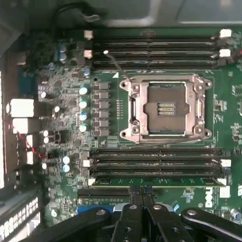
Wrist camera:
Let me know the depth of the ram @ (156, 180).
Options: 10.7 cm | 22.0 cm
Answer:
22.0 cm
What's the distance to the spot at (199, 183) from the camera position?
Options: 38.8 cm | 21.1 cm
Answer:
21.1 cm
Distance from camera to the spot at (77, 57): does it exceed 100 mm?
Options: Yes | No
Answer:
Yes
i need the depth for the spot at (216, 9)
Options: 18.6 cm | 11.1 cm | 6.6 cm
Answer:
18.6 cm
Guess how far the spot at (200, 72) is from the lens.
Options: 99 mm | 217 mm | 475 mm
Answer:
217 mm
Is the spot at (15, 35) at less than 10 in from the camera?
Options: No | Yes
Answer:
Yes
